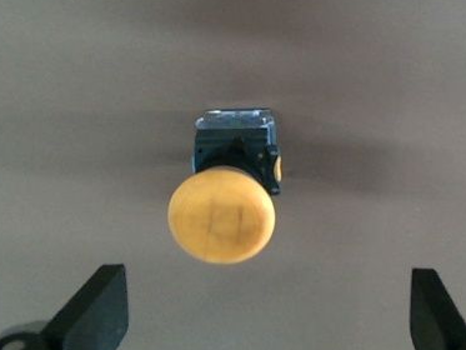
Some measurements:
The estimated width of the yellow cap at (220, 214) is 3.8 cm.
